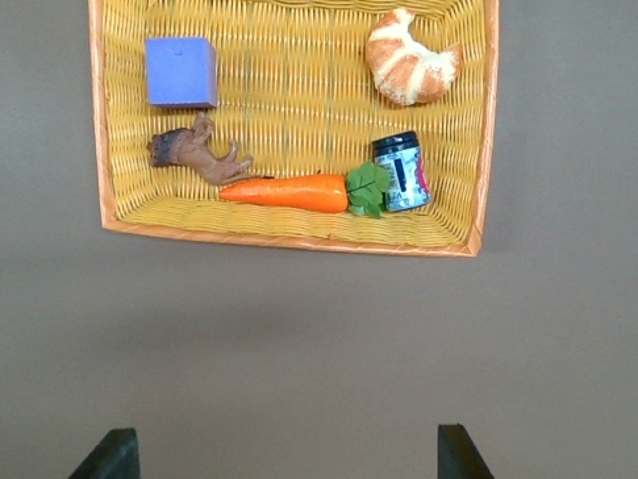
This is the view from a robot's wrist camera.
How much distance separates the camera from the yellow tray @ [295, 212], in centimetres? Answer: 56.0
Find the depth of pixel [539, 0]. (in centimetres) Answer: 53.8
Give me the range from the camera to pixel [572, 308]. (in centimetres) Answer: 58.5
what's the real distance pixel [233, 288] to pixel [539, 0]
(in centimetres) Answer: 45.8
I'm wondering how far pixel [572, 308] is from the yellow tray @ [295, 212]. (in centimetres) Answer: 34.0
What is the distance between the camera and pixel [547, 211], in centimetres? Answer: 56.9
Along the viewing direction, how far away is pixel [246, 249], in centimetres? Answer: 58.1
